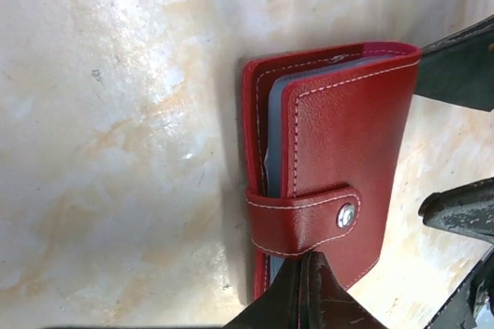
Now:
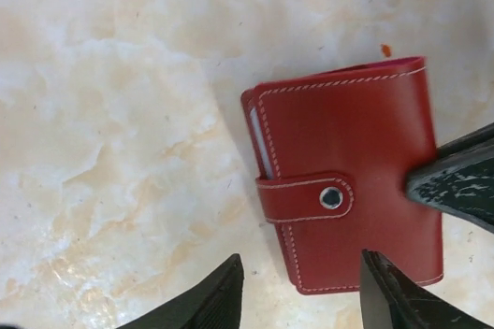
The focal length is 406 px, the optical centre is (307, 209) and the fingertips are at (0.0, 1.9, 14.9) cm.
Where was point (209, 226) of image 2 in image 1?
[171, 247]
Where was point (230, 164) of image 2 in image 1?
[203, 149]
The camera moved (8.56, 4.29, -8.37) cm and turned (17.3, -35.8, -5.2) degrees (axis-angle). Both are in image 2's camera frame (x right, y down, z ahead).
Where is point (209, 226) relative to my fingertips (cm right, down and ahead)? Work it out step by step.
Same point in image 1: (171, 247)
Lens distortion: small
Corrected for the turn = (171, 247) rotated by (-17.3, 35.8, 5.2) degrees = (425, 380)
Disparity in x = 425 - 209 = 216 px
Pixels from centre = 425 - 307 = 118 px
Depth = (focal length * move right - pixels from centre * move ahead) / disparity = (406 * 8.56 - 118 * (-8.37)) / 216 = (3475.36 - (-987.66)) / 216 = 4463.02 / 216 = 20.7 cm
Right of the camera = (x - centre x) * depth / focal length = (209 - 307) * 20.7 / 406 = -5.0 cm
Down from the camera = (y - centre y) * depth / focal length = (226 - 209) * 20.7 / 406 = 0.9 cm
Offset = (right, down, depth) - fingertips = (-5.0, 0.9, 20.7) - (0.0, 1.9, 14.9) = (-5.0, -1.0, 5.8) cm
Between the fingers? no
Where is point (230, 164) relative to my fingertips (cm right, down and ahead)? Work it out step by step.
Same point in image 1: (203, 149)
Lens distortion: small
Corrected for the turn = (203, 149) rotated by (-17.3, 35.8, 5.2) degrees = (468, 280)
Disparity in x = 468 - 230 = 238 px
Pixels from centre = 468 - 307 = 161 px
Depth = (focal length * move right - pixels from centre * move ahead) / disparity = (406 * 8.56 - 161 * (-8.37)) / 238 = (3475.36 - (-1347.57)) / 238 = 4822.93 / 238 = 20.3 cm
Right of the camera = (x - centre x) * depth / focal length = (230 - 307) * 20.3 / 406 = -3.9 cm
Down from the camera = (y - centre y) * depth / focal length = (164 - 209) * 20.3 / 406 = -2.2 cm
Offset = (right, down, depth) - fingertips = (-3.9, -2.2, 20.3) - (0.0, 1.9, 14.9) = (-3.9, -4.1, 5.4) cm
Between the fingers? no
